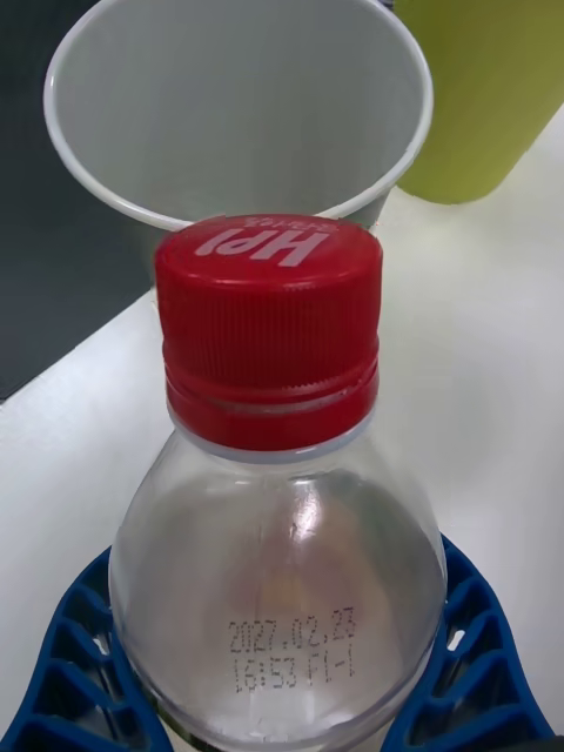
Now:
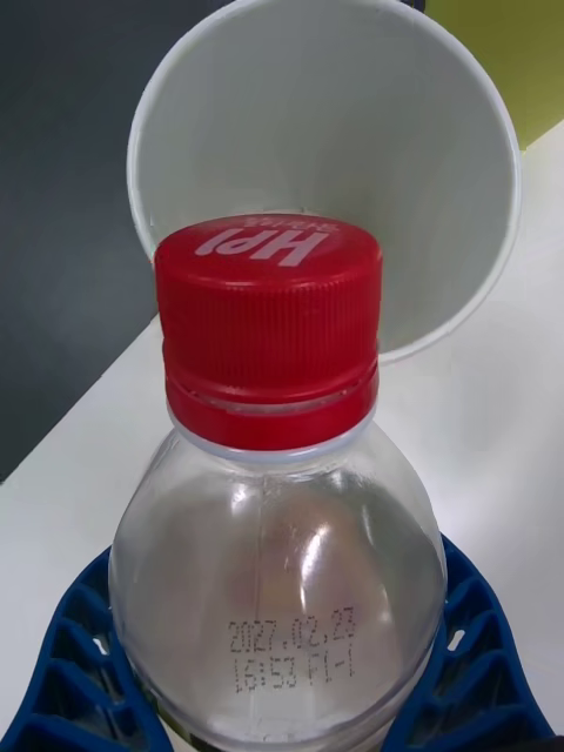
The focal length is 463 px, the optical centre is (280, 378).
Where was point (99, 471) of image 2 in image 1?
[26, 461]
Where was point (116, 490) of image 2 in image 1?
[40, 483]
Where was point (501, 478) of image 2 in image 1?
[488, 510]
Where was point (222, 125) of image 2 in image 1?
[175, 99]
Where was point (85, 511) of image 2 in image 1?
[0, 504]
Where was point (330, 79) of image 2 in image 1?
[273, 59]
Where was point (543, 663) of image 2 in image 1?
out of view
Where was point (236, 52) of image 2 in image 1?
[178, 15]
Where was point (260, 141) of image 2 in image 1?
[219, 132]
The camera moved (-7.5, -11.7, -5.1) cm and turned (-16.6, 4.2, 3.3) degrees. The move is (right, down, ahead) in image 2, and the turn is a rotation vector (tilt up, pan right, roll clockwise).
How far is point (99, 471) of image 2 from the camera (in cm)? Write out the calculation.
Same point in image 1: (26, 461)
Lens distortion: small
With the camera's turn undone = (26, 461) rotated by (16.6, -4.2, -3.3) degrees = (-15, 342)
Disparity in y = 342 − 471 = -129 px
Pixels from centre = 342 − 378 = -36 px
Depth = (focal length × move down − pixels from centre × move ahead) ÷ disparity = (463 × (-11.7) − (-36) × (-5.1)) ÷ (-129) = (-5417.1 − 183.6) ÷ (-129) = -5600.7 ÷ (-129) = 43.4 cm
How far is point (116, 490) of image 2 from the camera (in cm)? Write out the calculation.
Same point in image 1: (40, 483)
Lens distortion: small
With the camera's turn undone = (40, 483) rotated by (16.6, -4.2, -3.3) degrees = (5, 363)
Disparity in y = 363 − 490 = -127 px
Pixels from centre = 363 − 378 = -15 px
Depth = (focal length × move down − pixels from centre × move ahead) ÷ disparity = (463 × (-11.7) − (-15) × (-5.1)) ÷ (-127) = (-5417.1 − 76.5) ÷ (-127) = -5493.6 ÷ (-127) = 43.3 cm
